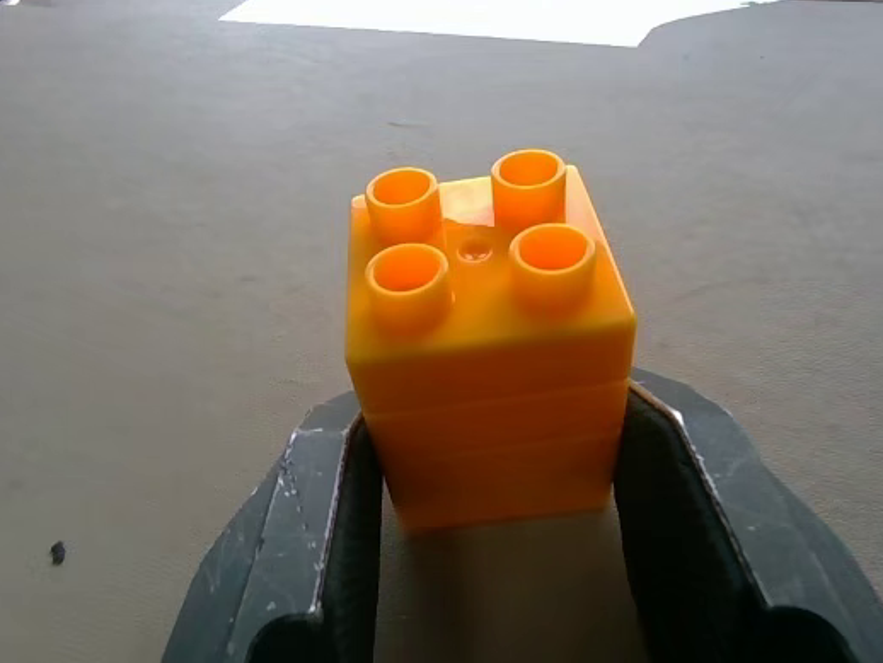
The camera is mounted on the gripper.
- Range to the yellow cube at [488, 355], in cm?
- Around 8 centimeters.
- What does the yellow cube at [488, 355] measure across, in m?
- Around 0.03 meters.
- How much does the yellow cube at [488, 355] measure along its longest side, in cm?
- Around 5 centimeters.
